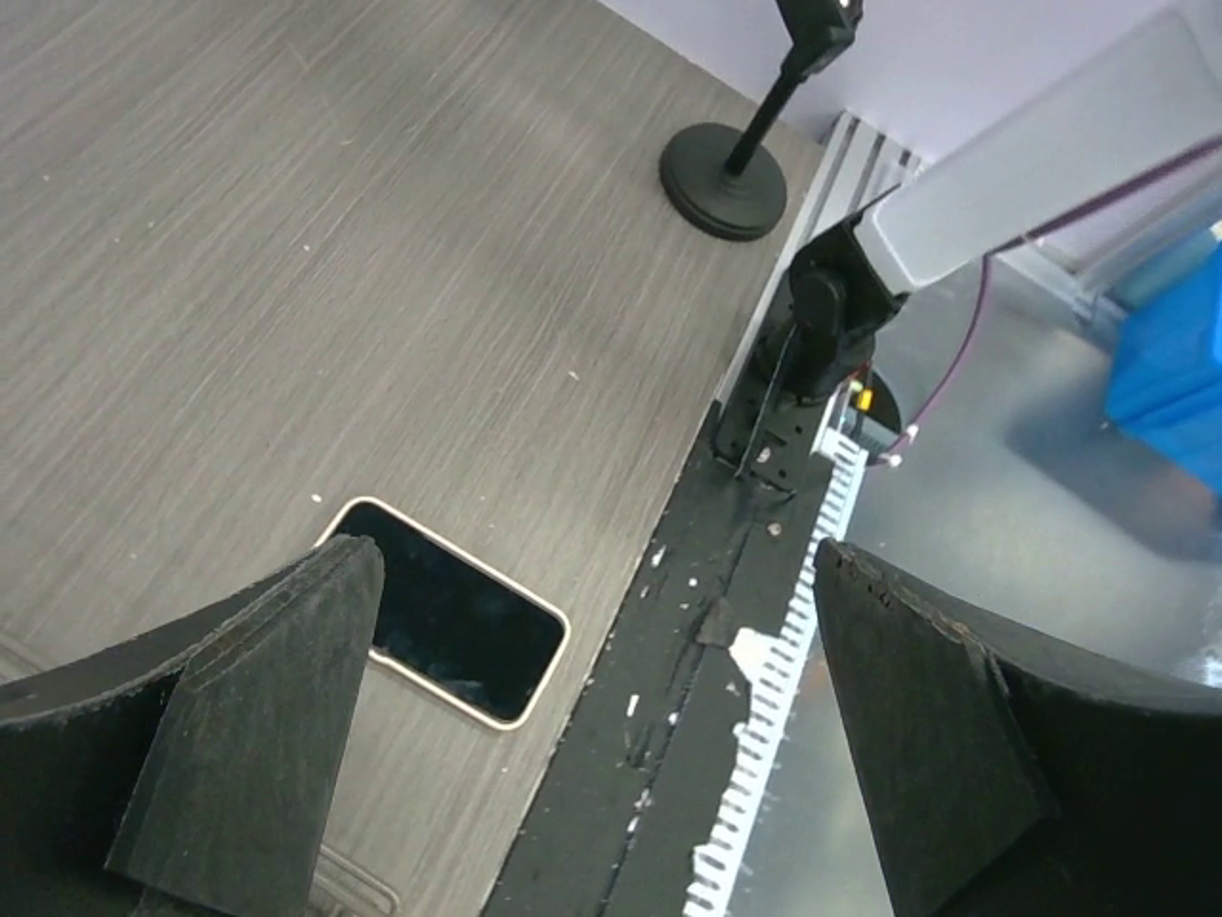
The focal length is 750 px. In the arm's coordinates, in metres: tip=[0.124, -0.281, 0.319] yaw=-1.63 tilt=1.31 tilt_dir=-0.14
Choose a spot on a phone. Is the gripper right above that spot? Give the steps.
Phone: pixel (461, 631)
Going straight down, the gripper lands at: (442, 710)
Error right in the image ≈ 0.007 m
Error up in the image ≈ 0.041 m
Image right, in the arm's axes = (cos(yaw), sin(yaw)) = (cos(-1.63), sin(-1.63)) = (-0.059, -0.998)
Image up, in the arm's axes = (-sin(yaw), cos(yaw)) = (0.998, -0.059)
Move = error right · image right + error up · image up = 0.007 · (-0.059, -0.998) + 0.041 · (0.998, -0.059) = (0.041, -0.009) m
Target = tip + move = (0.124, -0.281) + (0.041, -0.009) = (0.165, -0.290) m
Distance to move = √(0.041² + (-0.009)²) = 0.042 m
Lined up (within 0.02 m)? 0.042 ≥ 0.02, so no
